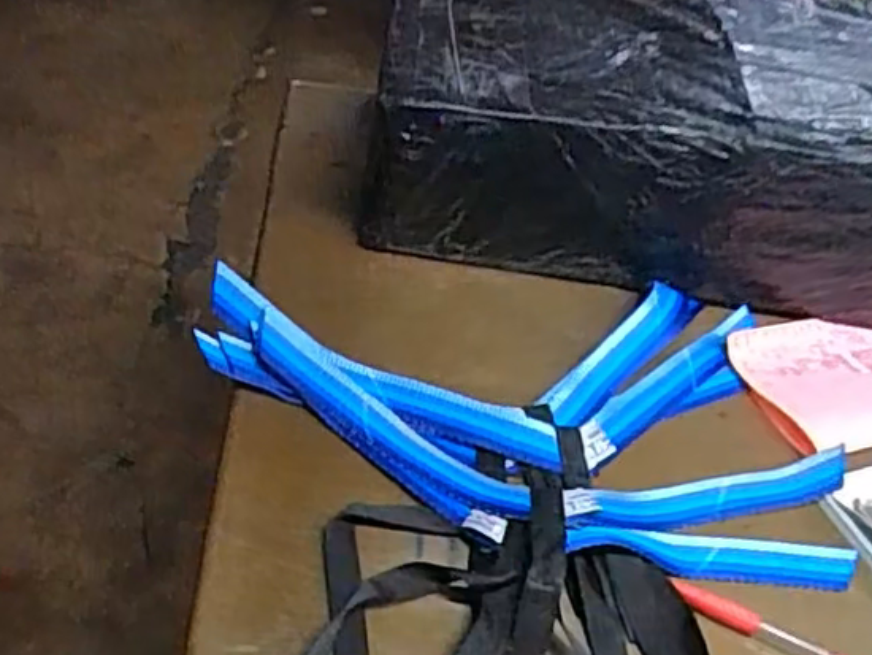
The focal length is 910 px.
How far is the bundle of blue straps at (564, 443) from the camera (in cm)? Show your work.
Endpoints: (215, 268), (851, 580)
True span ≈ 39.5 cm
Span in pixels = √((851 − 215)² + (580 − 268)²) = 708 px
Distance from the camera = focal length × true span ÷ span in pixels = 910 × 39.5 ÷ 708 = 50.8 cm
